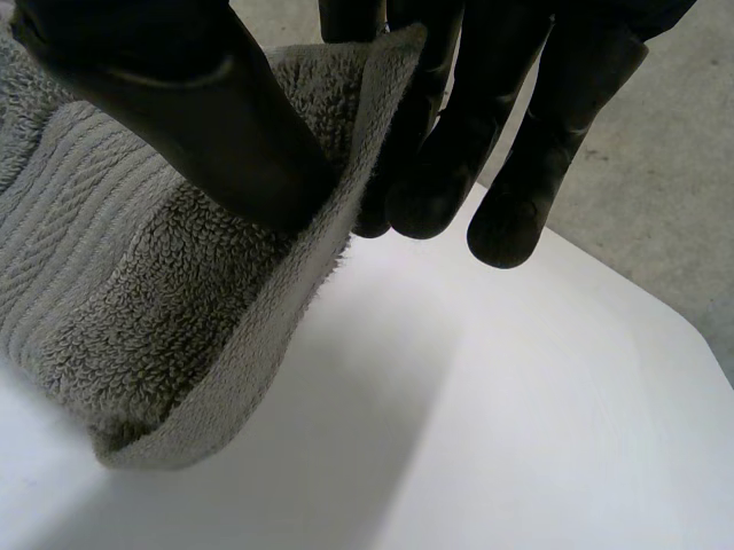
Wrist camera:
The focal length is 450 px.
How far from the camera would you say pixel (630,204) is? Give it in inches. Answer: 22.4
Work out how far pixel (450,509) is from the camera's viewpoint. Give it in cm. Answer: 17.5
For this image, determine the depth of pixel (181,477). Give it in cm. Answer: 13.9
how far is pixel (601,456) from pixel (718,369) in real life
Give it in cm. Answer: 33.6
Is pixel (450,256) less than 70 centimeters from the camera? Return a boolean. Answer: true
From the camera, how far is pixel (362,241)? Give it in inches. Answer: 12.3
